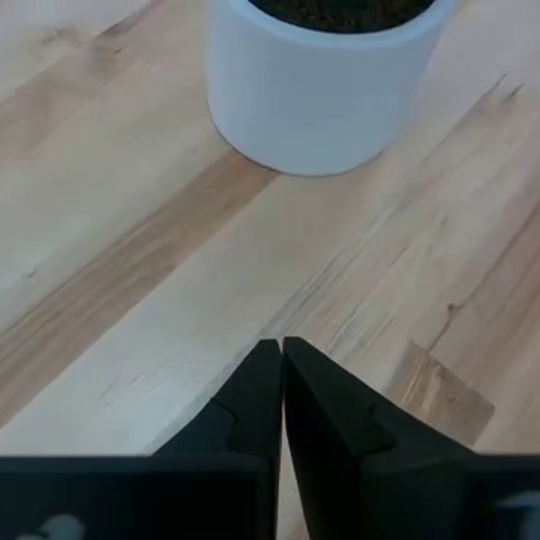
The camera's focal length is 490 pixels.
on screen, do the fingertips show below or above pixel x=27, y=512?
above

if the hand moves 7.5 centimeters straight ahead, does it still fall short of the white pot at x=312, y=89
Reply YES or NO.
YES

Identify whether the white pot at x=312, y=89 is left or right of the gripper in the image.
right

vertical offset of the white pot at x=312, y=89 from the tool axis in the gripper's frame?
5.9 centimeters up

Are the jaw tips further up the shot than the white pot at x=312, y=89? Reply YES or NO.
NO

